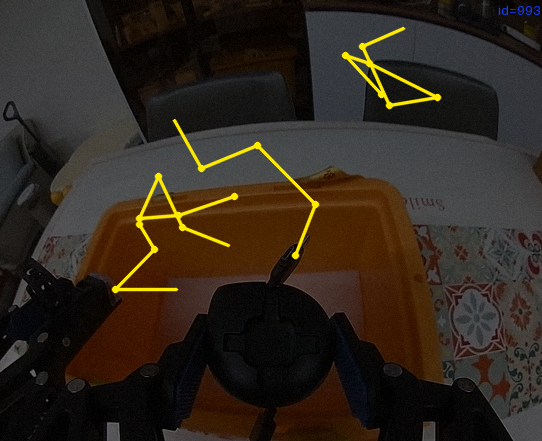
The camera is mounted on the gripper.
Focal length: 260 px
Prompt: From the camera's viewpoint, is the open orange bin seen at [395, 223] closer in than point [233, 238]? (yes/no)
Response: yes

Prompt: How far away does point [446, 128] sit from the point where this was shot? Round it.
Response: Its depth is about 0.52 meters.

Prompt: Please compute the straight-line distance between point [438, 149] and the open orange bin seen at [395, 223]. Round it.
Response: It's about 0.41 meters.

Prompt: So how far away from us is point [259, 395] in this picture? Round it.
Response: 0.08 meters or so.

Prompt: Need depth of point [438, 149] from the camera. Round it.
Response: Around 0.46 meters.

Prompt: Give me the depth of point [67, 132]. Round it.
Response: 1.46 meters from the camera.

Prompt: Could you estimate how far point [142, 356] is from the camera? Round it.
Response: Around 0.25 meters.

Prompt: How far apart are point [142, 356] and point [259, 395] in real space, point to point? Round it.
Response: That's roughly 0.24 meters.

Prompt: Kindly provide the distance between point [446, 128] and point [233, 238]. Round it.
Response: That's roughly 0.59 meters.

